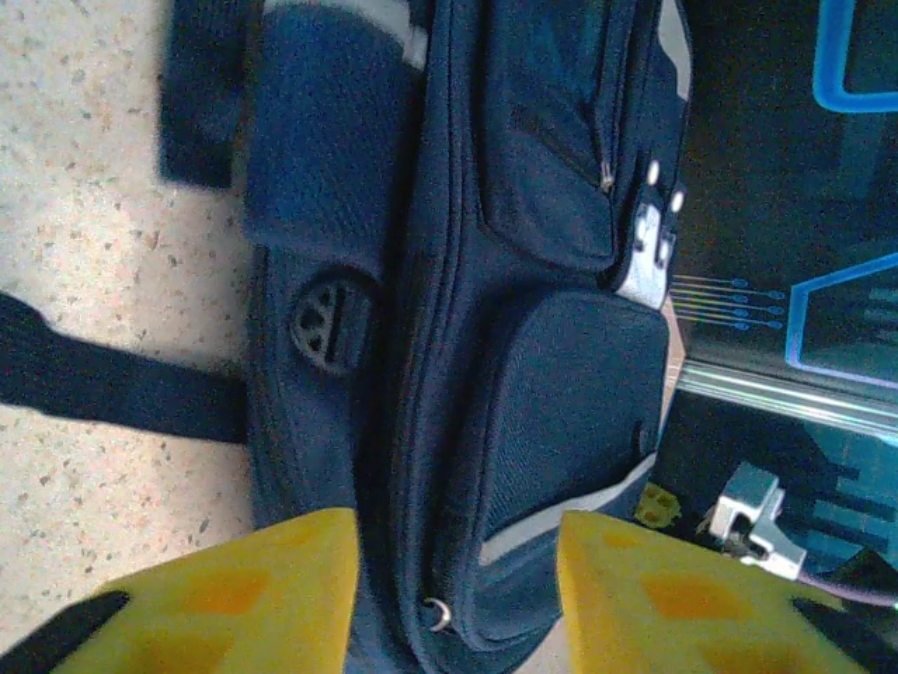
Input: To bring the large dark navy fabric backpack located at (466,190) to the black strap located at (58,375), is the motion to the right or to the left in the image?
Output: left
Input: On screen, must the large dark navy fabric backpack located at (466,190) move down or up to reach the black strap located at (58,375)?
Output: down
